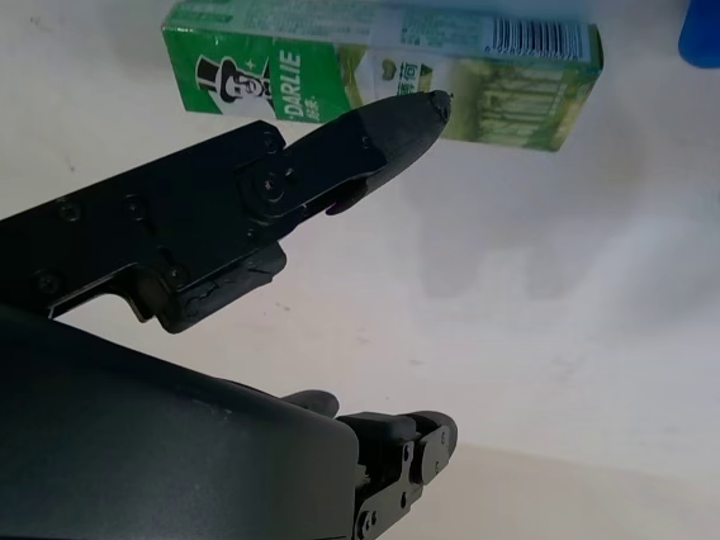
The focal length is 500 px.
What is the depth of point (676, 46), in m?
0.17
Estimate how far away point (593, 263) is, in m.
0.27
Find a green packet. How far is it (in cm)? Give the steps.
Position in the image: (284, 57)
Edges: (166, 44), (590, 89)
Size in the image = √((590 - 166)² + (89 - 44)²) = 426 px
Physical size ≈ 13.6 cm
Depth = focal length · physical size / size in the image = 500 · 13.6 / 426 = 16.0 cm
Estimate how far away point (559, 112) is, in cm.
16.1
